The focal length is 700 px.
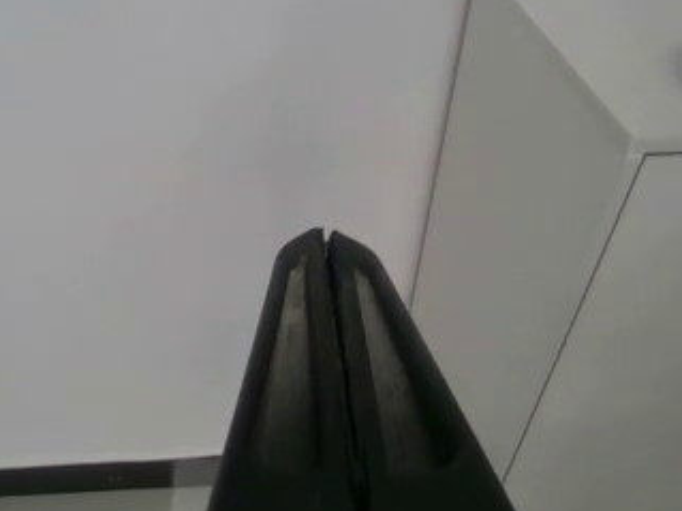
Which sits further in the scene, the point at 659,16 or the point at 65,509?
the point at 65,509

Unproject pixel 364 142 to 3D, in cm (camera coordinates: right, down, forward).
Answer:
(2.1, -10.9, 69.4)

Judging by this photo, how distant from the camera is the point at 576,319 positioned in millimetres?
462

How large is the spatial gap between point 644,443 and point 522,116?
0.908 ft

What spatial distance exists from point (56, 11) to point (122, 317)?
0.360 m

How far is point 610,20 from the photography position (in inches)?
19.50

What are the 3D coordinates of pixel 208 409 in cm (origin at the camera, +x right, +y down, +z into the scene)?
(-18.2, 21.0, 93.3)

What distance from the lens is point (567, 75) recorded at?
452 mm

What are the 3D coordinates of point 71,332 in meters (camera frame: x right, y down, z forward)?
(-0.320, 0.091, 0.800)

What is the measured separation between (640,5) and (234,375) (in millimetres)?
608

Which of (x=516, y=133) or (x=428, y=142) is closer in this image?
(x=516, y=133)

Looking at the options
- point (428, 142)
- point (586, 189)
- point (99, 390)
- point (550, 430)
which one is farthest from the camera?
point (99, 390)

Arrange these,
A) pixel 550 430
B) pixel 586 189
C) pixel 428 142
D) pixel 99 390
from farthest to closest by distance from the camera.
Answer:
pixel 99 390
pixel 428 142
pixel 550 430
pixel 586 189

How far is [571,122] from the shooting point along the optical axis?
450 millimetres

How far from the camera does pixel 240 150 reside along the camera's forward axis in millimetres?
676

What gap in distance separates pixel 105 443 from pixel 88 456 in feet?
0.129

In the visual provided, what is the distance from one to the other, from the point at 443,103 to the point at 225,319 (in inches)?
13.82

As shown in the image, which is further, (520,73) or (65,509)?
(65,509)

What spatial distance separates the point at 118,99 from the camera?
62.4cm

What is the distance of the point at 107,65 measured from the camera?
1.975ft

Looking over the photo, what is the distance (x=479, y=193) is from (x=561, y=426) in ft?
0.654

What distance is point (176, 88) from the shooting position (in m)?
0.626

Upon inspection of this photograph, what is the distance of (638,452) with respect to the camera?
1.904 feet
